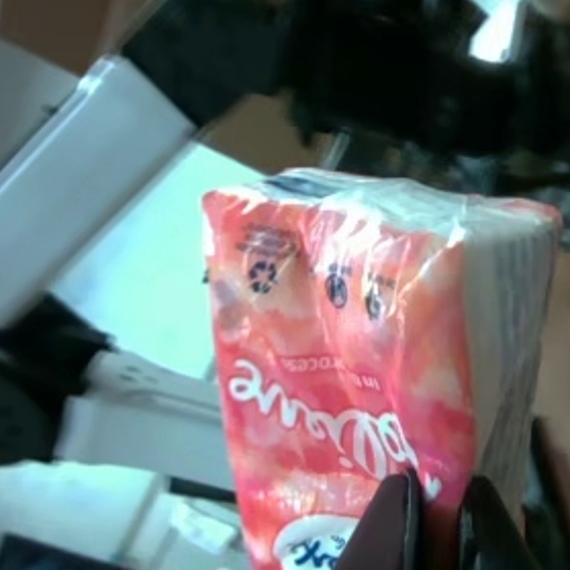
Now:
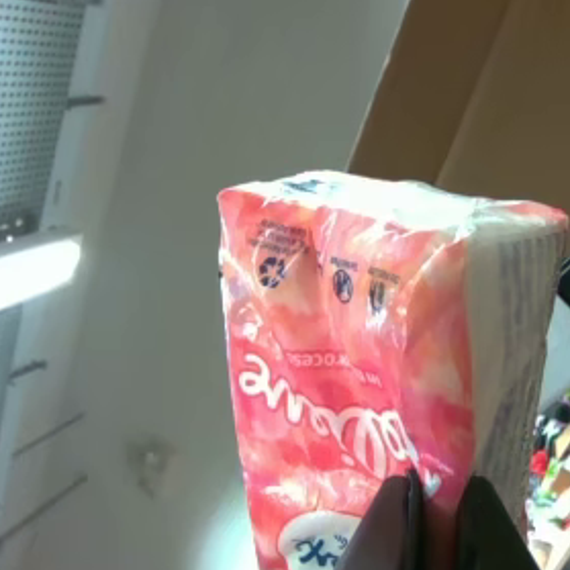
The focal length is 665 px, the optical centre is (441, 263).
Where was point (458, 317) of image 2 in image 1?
moved
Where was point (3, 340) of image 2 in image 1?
out of view
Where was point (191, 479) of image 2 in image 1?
out of view
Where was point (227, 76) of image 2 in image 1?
out of view
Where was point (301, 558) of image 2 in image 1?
moved
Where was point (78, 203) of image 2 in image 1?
out of view
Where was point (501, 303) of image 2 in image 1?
moved
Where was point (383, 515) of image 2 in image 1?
on the gripper
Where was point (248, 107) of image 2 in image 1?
out of view
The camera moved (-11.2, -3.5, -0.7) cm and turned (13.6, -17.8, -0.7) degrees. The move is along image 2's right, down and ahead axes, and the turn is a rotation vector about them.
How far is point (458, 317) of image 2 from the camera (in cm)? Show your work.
Same point in image 1: it moved, so can't triangulate
Depth by eye ≈ 8.5 cm
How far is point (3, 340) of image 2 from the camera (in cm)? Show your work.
Same point in image 1: out of view, so can't triangulate
Depth by eye ≈ 262.5 cm
